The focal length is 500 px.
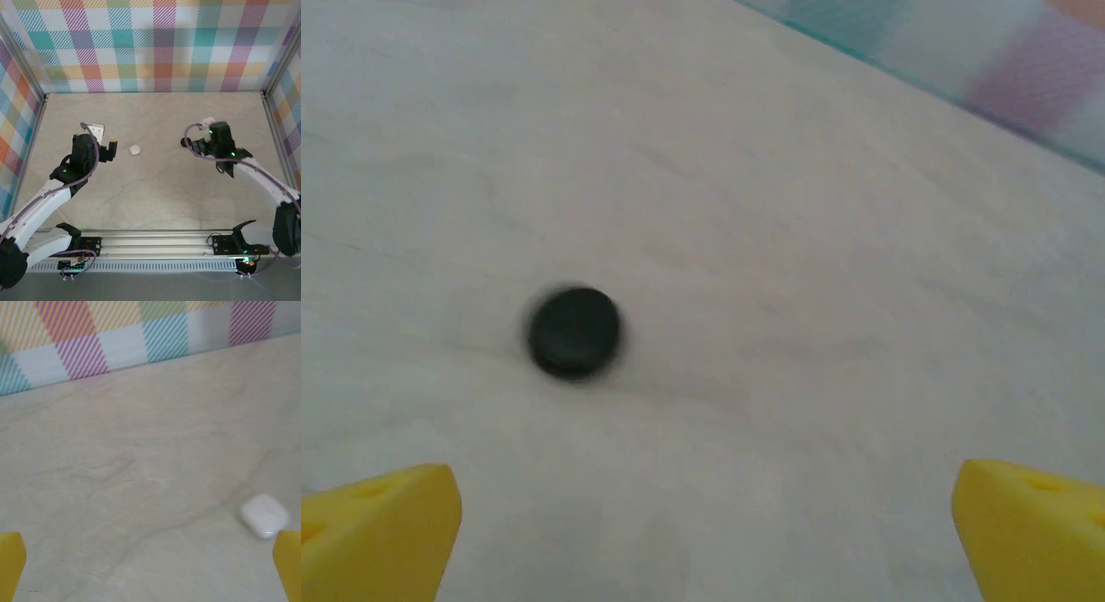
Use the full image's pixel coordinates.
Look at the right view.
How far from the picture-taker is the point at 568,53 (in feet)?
1.110

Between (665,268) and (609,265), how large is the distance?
0.032 m

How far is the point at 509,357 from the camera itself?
0.246 m

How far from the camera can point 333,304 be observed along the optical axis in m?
0.237

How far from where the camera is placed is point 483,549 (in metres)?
0.211

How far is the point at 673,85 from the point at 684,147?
5.5 cm

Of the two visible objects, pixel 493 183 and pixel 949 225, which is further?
pixel 949 225

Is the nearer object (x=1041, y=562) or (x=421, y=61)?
(x=1041, y=562)

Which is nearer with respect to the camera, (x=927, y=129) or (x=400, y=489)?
(x=400, y=489)

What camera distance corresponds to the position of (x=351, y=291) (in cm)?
24.1

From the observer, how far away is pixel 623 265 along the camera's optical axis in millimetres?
282

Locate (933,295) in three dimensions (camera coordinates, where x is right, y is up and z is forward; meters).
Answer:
(0.158, 0.005, 0.328)

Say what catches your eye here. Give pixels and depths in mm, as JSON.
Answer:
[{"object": "small round black case", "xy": [573, 332], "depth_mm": 240}]

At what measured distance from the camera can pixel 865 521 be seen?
0.256 m

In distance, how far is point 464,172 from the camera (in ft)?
0.926

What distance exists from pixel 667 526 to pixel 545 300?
0.410 ft

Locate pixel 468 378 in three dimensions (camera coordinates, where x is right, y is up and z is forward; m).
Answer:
(-0.110, -0.037, 0.237)

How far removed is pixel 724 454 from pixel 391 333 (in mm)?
175
